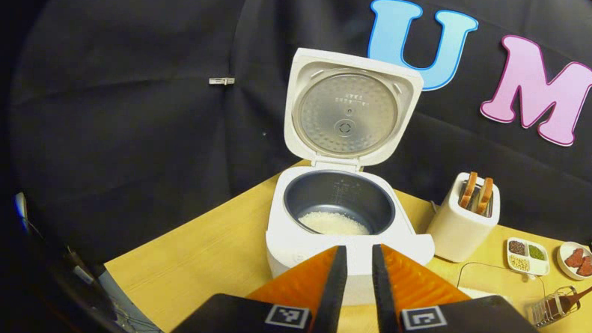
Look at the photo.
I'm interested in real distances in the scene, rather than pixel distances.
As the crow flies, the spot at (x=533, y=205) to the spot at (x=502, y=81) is 0.48 meters.
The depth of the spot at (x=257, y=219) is 0.56 meters.
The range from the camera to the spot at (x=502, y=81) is 0.43 meters.
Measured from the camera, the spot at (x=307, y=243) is 0.27 meters away.
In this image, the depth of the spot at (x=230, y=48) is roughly 0.81 meters.
